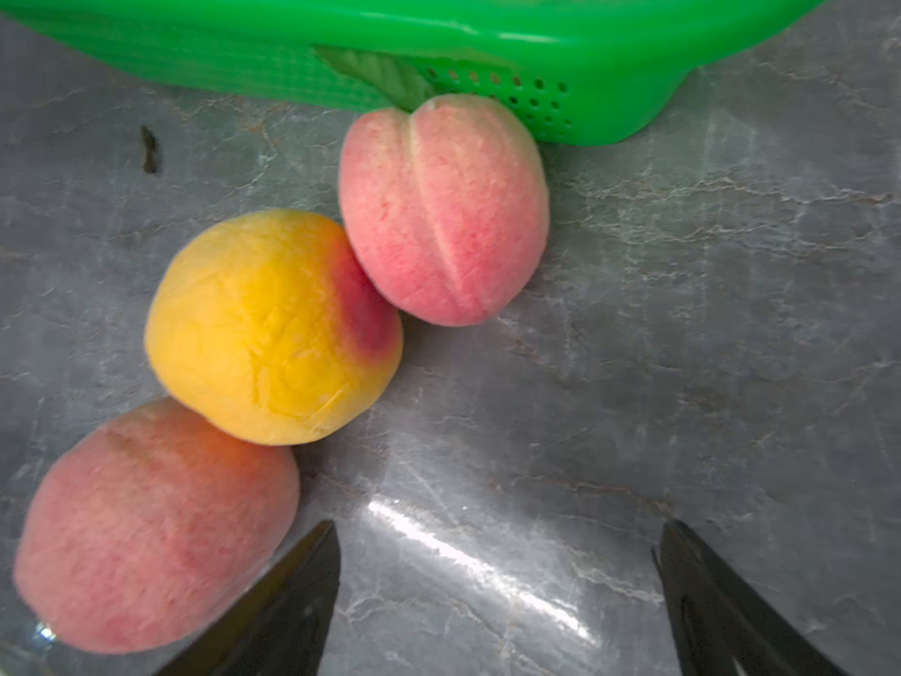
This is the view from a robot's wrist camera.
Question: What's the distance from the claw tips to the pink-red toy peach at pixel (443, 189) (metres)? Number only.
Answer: 0.091

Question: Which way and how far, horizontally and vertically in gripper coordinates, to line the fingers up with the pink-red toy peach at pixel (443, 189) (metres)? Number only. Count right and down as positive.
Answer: (-0.016, -0.071)

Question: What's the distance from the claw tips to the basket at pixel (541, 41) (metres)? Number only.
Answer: 0.108

